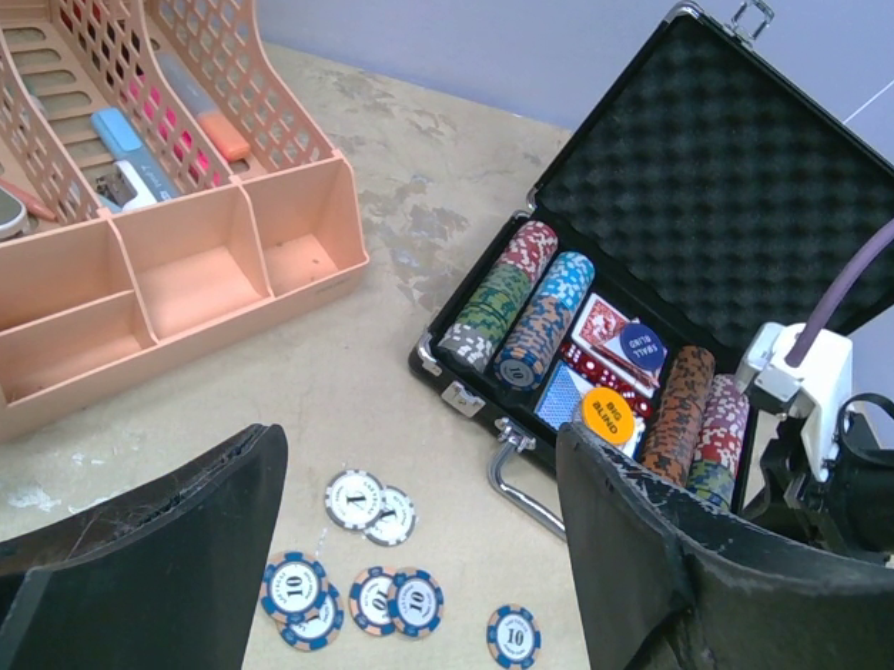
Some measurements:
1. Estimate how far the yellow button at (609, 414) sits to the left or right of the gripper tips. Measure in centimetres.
13.4cm to the right
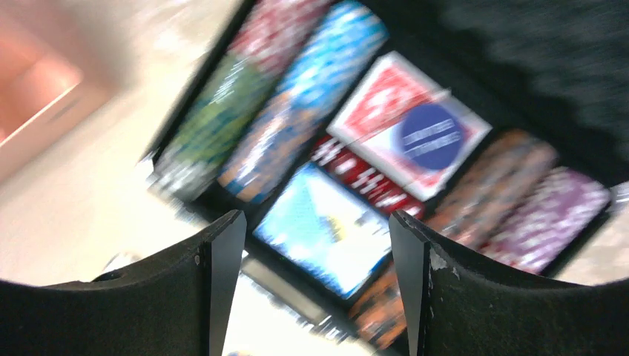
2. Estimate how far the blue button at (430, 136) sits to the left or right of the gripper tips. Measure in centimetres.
7.7cm to the right
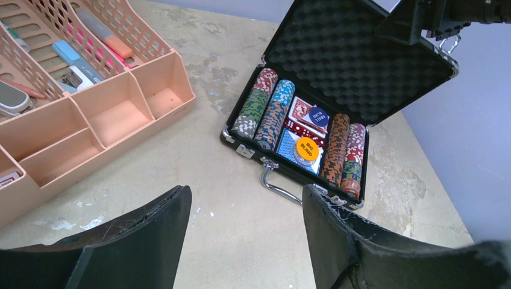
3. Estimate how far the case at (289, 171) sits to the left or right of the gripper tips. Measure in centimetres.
6.1cm to the right
